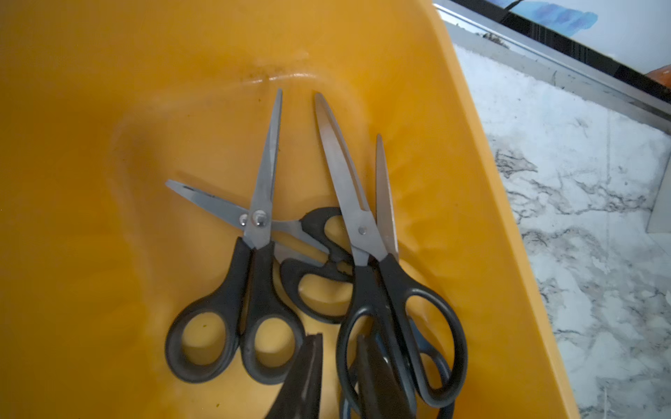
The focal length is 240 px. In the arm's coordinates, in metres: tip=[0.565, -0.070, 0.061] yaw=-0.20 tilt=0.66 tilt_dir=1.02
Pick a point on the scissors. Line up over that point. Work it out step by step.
Scissors: pixel (381, 297)
Spot straight below the gripper: (322, 321)
Offset right in the image ≈ 0.024 m
Offset up in the image ≈ 0.015 m
Image right, in the arm's axes = (cos(yaw), sin(yaw)) = (cos(-0.20), sin(-0.20)) = (0.980, -0.199)
Image up, in the arm's axes = (-sin(yaw), cos(yaw)) = (0.199, 0.980)
Move = offset right × image right + offset up × image up = 0.024 × (0.980, -0.199) + 0.015 × (0.199, 0.980) = (0.027, 0.010) m
Goal = tip + move = (0.565, -0.070) + (0.027, 0.010) = (0.592, -0.060) m
Length of the move = √(0.027² + 0.010²) = 0.029 m
Lined up to begin with (within 0.02 m)? 0.029 ≥ 0.02, so no
